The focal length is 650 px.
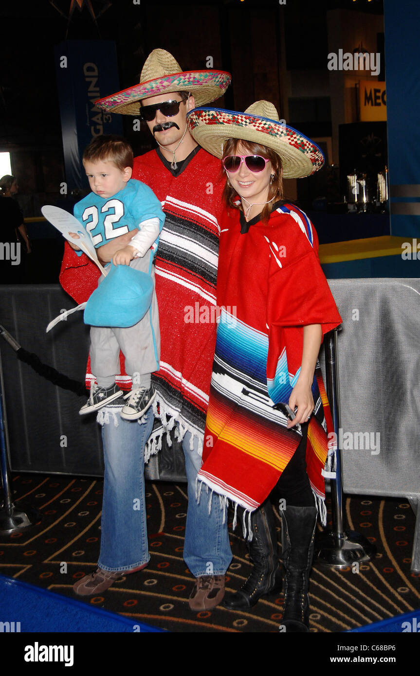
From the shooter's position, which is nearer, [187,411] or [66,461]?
[187,411]

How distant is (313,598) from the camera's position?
2445 millimetres

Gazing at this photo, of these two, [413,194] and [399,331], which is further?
[413,194]

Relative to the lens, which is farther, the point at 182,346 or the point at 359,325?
the point at 359,325

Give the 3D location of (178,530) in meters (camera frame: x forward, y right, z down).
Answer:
(3.09, -0.15, 0.92)

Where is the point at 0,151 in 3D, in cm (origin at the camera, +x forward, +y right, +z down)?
(2016, -654, -582)

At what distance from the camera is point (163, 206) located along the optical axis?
2.29 m

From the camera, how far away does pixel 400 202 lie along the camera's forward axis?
606cm

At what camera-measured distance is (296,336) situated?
2047 millimetres

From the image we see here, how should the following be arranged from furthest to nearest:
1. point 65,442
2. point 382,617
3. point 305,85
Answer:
point 305,85
point 65,442
point 382,617

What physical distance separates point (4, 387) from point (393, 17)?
15.4 ft

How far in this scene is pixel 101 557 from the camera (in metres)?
2.57

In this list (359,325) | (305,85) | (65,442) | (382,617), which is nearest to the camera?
(382,617)

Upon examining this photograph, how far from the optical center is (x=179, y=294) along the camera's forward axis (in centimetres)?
230

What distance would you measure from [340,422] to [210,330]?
0.82 m

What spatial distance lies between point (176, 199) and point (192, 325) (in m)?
0.44

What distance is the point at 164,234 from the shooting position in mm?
2295

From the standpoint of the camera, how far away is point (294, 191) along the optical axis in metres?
16.6

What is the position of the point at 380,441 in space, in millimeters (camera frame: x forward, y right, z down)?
(2822, 744, 454)

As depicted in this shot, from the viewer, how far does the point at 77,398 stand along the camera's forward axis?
3504 millimetres

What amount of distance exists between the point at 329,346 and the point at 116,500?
105 cm

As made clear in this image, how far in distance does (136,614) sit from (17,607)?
465 mm

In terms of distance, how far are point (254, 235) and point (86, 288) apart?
78 cm
